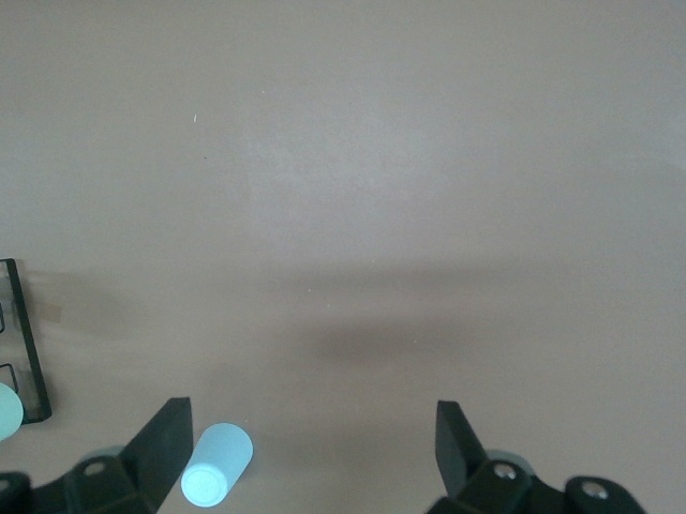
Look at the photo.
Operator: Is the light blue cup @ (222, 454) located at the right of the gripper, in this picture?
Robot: no
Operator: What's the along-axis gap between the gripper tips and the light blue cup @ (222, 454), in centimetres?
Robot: 32.5 centimetres
